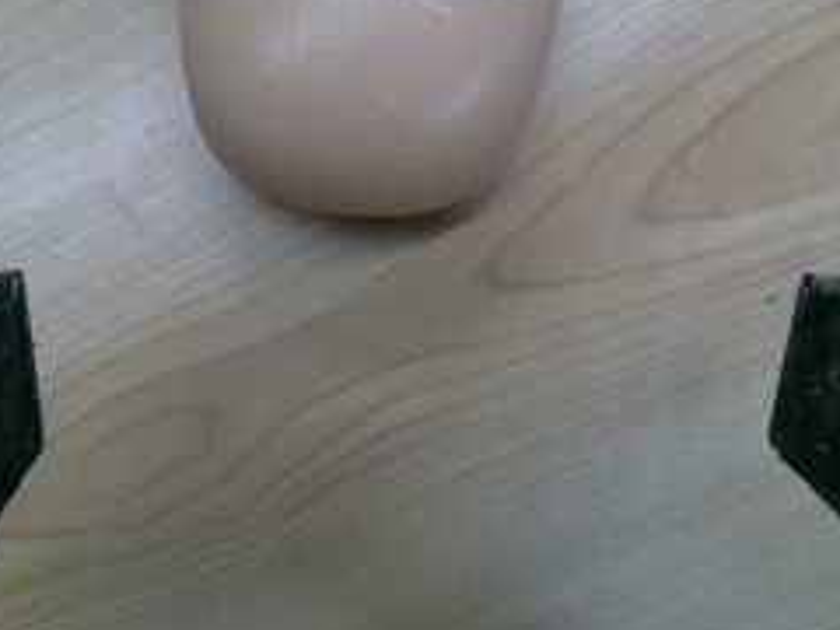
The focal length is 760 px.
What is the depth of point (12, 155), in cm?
13.3
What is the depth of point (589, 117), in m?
0.129
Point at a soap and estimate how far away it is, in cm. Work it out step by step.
Location: (372, 33)
Edge pixels: (183, 42), (551, 42)
Span in pixels = 551 - 183 = 368 px
Physical span: about 5.3 cm
Depth = focal length * physical span / span in pixels = 760 * 5.3 / 368 = 10.9 cm
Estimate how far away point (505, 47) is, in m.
0.106
